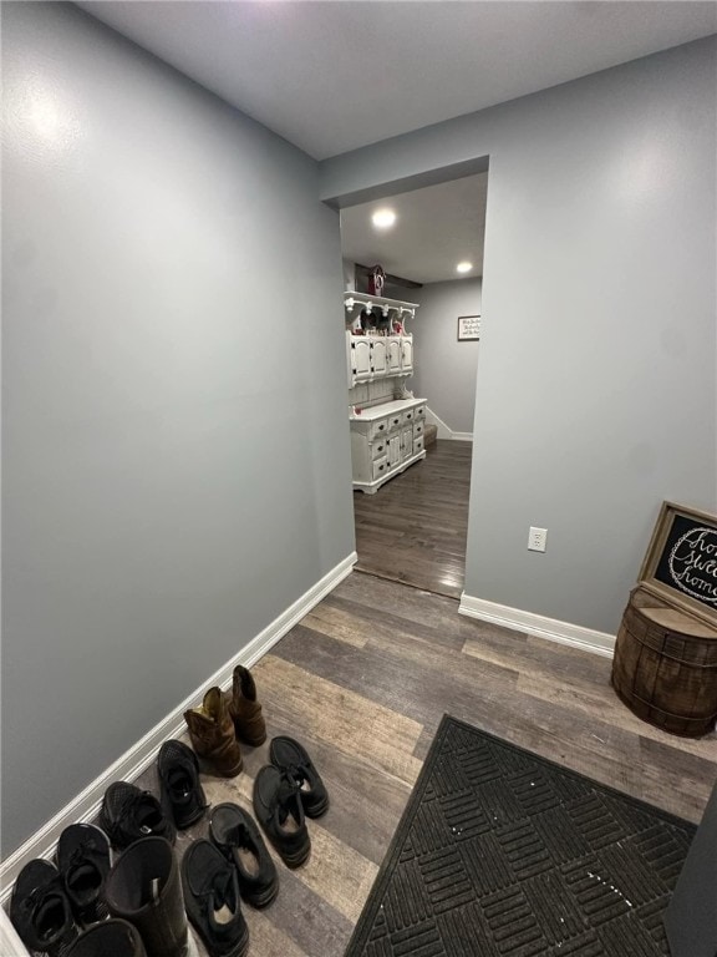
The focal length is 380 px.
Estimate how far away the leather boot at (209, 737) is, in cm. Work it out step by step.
Edges: (207, 690), (232, 778)
True size across the view ≈ 31.5 cm
Apparent size = √((232 - 207)² + (778 - 690)²) = 91 px
Depth = focal length · true size / apparent size = 380 · 31.5 / 91 = 131.5 cm
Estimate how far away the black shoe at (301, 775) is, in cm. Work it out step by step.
Edges: (274, 736), (325, 814)
True size across the view ≈ 31.2 cm
Apparent size = √((325 - 274)² + (814 - 736)²) = 93 px
Depth = focal length · true size / apparent size = 380 · 31.2 / 93 = 127.5 cm
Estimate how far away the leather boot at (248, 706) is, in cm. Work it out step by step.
Edges: (234, 667), (255, 748)
True size across the view ≈ 31.3 cm
Apparent size = √((255 - 234)² + (748 - 667)²) = 84 px
Depth = focal length · true size / apparent size = 380 · 31.3 / 84 = 141.6 cm
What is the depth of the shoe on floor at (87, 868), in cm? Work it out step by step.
Edges: (82, 822), (82, 926)
True size across the view ≈ 28.0 cm
Apparent size = 926 - 822 = 104 px
Depth = focal length · true size / apparent size = 380 · 28.0 / 104 = 102.3 cm
